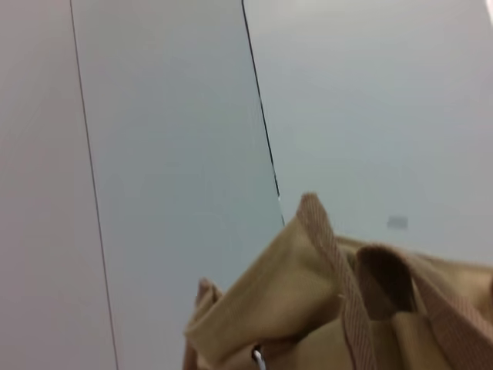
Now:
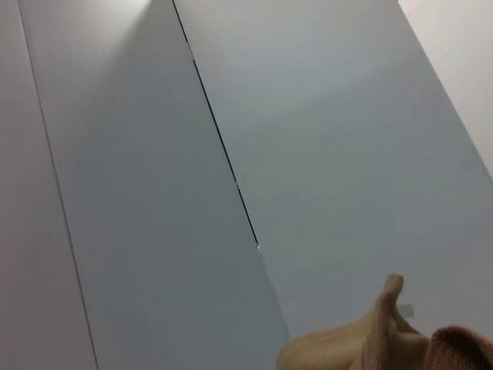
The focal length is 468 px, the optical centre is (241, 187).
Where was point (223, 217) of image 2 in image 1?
[238, 113]
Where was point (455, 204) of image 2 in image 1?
[471, 124]
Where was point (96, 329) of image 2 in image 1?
[102, 189]
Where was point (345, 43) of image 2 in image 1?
out of view
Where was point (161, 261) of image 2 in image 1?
[170, 142]
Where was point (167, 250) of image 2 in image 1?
[178, 133]
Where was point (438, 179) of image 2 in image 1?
[459, 97]
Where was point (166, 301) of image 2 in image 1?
[171, 179]
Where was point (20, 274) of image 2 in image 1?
[34, 126]
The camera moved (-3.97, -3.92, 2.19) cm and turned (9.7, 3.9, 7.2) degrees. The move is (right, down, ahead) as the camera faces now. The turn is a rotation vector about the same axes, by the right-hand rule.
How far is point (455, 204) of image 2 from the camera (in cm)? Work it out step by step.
In image 1: (471, 124)
Lens distortion: small
Without the rotation = (471, 124) rotated by (-9.7, -3.9, -7.2) degrees = (426, 179)
Disparity in x = 426 - 455 = -29 px
Pixels from centre = 426 - 241 = 185 px
Depth = (focal length × move right - pixels from centre × move ahead) / disparity = (468 × (-3.97) - 185 × 2.19) / (-29) = (-1857.96 - 405.15) / (-29) = -2263.11 / (-29) = 78.0 cm
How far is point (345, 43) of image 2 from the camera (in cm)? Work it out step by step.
In image 1: out of view, so can't triangulate
Depth ≈ 88.4 cm
